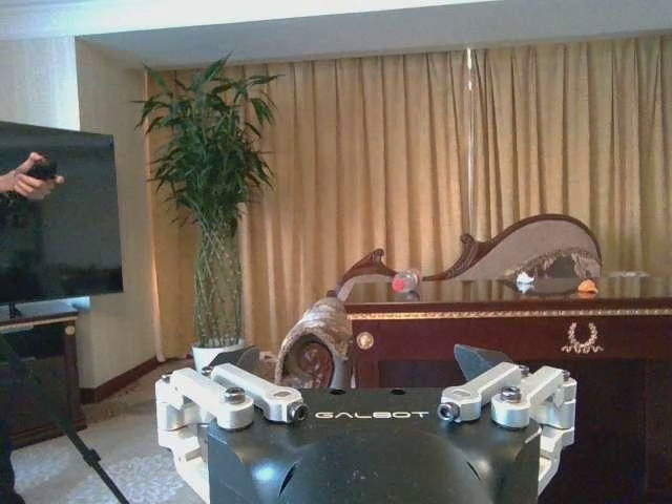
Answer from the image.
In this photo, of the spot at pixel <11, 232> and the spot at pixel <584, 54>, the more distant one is the spot at pixel <584, 54>.
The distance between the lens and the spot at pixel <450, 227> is 10.2ft.
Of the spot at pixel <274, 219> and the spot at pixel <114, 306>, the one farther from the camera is the spot at pixel <274, 219>.
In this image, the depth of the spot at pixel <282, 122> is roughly 10.5ft.
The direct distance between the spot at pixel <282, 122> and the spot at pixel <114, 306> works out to 5.9ft.
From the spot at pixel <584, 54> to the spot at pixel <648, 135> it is 2.5ft.
